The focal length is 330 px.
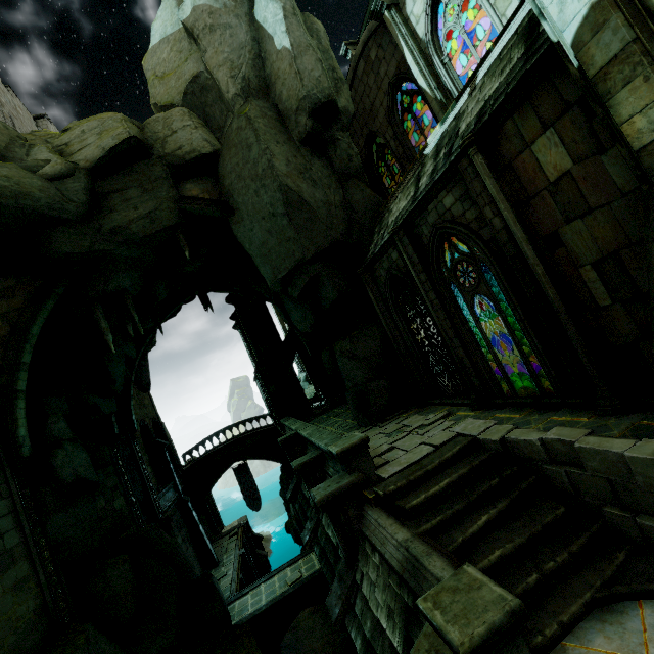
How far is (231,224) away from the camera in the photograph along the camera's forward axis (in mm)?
13852

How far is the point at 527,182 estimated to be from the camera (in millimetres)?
5957

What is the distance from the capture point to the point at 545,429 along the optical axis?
20.9 feet

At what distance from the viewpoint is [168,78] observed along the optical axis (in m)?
15.0

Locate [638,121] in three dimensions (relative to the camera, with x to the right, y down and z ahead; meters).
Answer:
(3.64, -2.41, 3.82)

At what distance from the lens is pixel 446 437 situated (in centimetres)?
814

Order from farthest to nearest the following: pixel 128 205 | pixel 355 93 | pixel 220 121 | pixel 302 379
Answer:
pixel 302 379 > pixel 355 93 > pixel 220 121 > pixel 128 205

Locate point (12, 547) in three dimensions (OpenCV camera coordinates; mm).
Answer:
(-8724, 6114, 9078)

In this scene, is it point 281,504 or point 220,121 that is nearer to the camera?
point 220,121

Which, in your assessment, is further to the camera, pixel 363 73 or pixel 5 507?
pixel 363 73

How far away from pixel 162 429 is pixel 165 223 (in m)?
20.9

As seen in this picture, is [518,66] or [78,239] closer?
[518,66]

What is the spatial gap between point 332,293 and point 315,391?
82.2ft

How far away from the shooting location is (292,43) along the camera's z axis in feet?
38.7

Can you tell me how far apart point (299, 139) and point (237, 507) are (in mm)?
73623

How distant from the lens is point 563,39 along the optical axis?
4.21m

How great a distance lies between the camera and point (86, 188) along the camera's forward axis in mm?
11641

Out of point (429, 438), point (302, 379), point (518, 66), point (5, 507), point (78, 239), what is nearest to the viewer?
point (518, 66)

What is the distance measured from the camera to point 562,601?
446 centimetres

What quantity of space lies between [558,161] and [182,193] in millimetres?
12768

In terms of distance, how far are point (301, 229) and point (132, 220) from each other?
645 centimetres

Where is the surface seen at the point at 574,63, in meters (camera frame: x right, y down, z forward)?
(3.23, -3.43, 4.27)

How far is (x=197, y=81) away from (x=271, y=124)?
4.80 m
